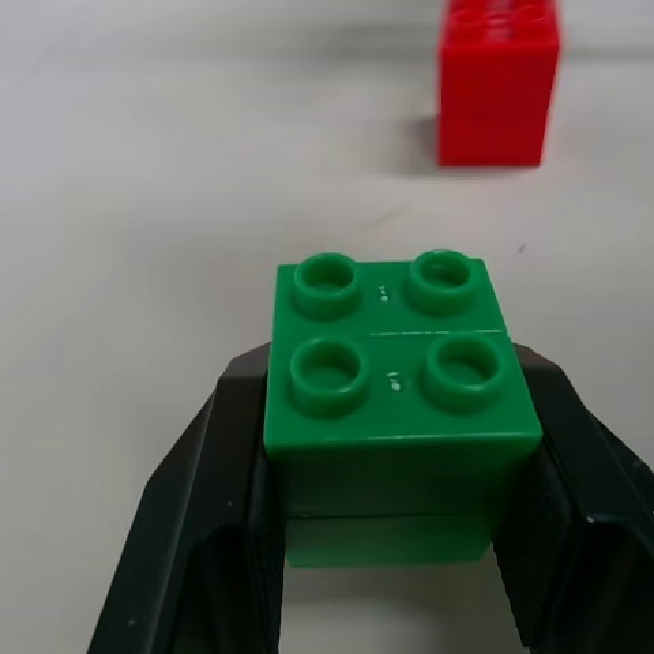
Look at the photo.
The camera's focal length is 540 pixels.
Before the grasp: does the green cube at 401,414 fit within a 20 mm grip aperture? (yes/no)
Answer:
No
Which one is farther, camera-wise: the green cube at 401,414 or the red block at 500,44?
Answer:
I think the red block.
